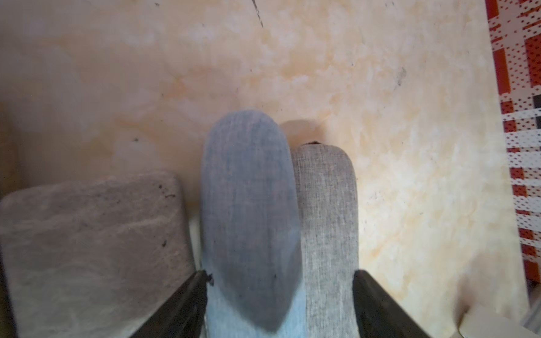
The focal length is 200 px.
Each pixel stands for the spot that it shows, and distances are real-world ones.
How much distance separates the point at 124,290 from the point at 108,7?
143 mm

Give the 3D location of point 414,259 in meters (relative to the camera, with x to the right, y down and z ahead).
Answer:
(0.160, 0.095, 0.223)

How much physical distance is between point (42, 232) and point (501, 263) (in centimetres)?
50.2

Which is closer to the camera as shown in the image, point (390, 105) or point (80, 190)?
point (80, 190)

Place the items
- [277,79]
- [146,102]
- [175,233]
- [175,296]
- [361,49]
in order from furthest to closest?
[361,49] → [277,79] → [146,102] → [175,233] → [175,296]

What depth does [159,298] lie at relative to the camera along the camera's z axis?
0.102m

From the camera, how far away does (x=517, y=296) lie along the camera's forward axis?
31.6 centimetres

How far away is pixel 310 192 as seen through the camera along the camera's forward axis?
0.123 metres

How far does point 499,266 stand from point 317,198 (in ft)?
1.233

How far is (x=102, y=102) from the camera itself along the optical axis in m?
0.120

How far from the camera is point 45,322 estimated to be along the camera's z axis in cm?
8.8

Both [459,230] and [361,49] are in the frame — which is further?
[459,230]

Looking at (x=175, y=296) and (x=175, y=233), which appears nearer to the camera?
(x=175, y=296)

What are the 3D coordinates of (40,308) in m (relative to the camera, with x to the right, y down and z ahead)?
(-0.093, 0.053, 0.087)

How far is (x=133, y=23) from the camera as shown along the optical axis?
0.124 m

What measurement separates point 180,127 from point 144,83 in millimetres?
31

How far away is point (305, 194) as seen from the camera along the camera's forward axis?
12.3 cm

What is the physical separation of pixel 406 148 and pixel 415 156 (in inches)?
0.71

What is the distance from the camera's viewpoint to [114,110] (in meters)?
0.122

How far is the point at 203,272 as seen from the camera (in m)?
0.095

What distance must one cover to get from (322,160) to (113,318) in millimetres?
128

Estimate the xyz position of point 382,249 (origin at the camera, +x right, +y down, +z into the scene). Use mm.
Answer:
(114, 76, 205)

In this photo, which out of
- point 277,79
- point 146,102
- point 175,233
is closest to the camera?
point 175,233
